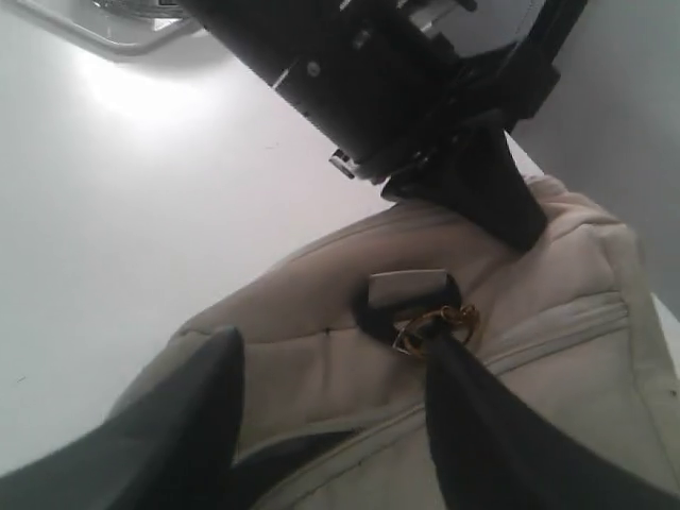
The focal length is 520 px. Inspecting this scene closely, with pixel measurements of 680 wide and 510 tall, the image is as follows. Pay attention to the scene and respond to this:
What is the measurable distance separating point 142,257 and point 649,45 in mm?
729

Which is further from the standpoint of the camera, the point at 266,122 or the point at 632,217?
the point at 632,217

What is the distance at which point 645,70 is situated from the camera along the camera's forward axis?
2.470 ft

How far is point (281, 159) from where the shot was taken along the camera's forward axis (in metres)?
0.508

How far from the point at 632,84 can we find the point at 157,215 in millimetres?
698

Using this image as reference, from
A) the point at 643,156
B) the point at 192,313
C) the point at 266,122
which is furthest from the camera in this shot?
the point at 643,156

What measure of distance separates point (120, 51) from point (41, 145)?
168 mm

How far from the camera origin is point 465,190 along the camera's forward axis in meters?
0.221

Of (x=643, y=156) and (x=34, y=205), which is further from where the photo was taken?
(x=643, y=156)

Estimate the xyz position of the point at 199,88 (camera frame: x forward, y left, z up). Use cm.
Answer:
(56.2, 14.8, 14.9)

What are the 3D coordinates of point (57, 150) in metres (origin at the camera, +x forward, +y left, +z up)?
(0.472, 0.250, 0.070)

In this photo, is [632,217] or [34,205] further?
[632,217]

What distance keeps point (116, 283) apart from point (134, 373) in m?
0.076

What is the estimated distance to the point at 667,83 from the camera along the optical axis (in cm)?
73.1

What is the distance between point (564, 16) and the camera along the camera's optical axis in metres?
0.818

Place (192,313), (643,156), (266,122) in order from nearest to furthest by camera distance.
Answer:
(192,313), (266,122), (643,156)

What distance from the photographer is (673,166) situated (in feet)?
2.473

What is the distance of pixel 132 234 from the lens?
1.382ft

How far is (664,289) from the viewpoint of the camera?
828mm

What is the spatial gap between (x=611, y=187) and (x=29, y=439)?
0.842 m

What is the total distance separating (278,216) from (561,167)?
25.22 inches

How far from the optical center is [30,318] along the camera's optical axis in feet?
1.184

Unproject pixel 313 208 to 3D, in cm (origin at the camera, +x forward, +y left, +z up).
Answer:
(47.2, 2.2, 1.8)
